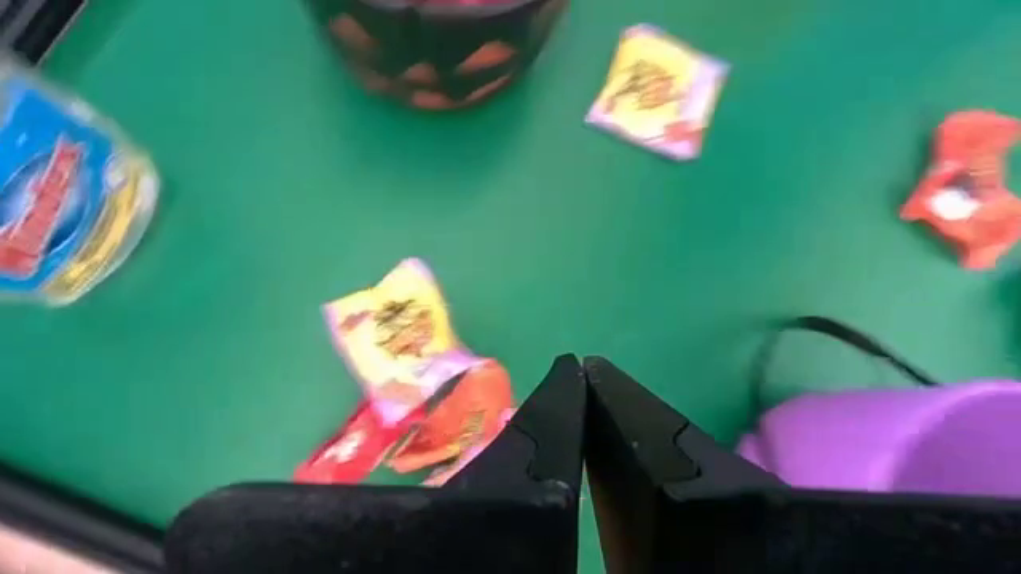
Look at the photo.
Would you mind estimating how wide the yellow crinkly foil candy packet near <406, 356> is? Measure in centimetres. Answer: 6.5 centimetres or so.
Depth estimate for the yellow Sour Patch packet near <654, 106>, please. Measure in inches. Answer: Depth: 14.7 inches.
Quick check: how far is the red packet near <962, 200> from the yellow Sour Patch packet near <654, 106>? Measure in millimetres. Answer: Looks like 244 millimetres.
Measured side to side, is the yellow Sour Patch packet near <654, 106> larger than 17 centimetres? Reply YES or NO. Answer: NO
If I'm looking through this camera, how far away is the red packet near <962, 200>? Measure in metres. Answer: 0.384 metres from the camera.
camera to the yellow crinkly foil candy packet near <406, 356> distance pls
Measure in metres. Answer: Approximately 0.309 metres.
